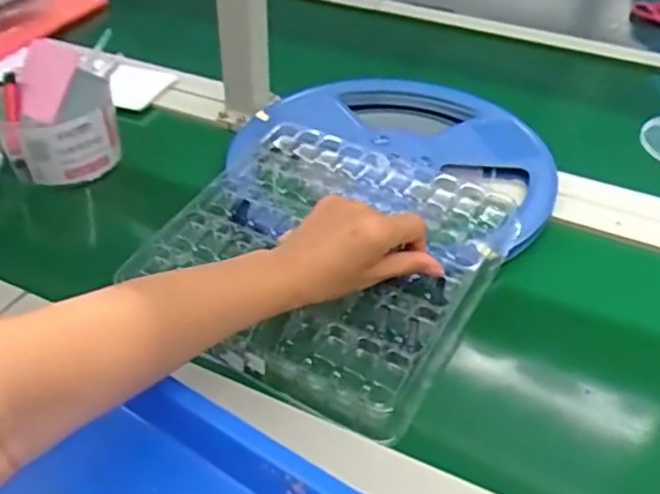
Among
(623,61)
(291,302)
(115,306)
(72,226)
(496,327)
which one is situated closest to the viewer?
(115,306)

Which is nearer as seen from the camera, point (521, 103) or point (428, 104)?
point (428, 104)

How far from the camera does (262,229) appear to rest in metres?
0.597

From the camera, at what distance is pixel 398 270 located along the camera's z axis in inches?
20.48

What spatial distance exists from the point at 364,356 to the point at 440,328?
0.065m

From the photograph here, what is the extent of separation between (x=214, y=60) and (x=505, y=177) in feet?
1.281

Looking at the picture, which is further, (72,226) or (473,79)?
(473,79)

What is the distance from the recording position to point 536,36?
39.34 inches

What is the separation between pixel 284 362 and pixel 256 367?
0.069ft

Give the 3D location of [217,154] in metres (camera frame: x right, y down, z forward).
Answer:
(-0.132, -0.110, 0.818)

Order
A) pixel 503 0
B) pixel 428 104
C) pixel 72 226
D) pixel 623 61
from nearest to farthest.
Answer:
pixel 72 226 < pixel 428 104 < pixel 623 61 < pixel 503 0

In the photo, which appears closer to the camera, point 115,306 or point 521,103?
point 115,306

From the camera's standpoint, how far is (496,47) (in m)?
1.010

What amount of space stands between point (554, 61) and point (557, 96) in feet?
0.163

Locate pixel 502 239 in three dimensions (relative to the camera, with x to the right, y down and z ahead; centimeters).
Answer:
(15.0, -0.7, 60.2)

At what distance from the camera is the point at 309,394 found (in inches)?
19.60

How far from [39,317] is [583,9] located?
103.72 inches

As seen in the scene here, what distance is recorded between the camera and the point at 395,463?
1.485ft

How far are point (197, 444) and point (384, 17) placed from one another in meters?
0.774

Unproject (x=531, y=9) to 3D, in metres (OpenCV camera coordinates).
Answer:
(0.370, -0.437, 1.271)

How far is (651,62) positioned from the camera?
92.7 centimetres

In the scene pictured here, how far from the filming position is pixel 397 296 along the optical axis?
1.769ft

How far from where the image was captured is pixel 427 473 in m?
0.446
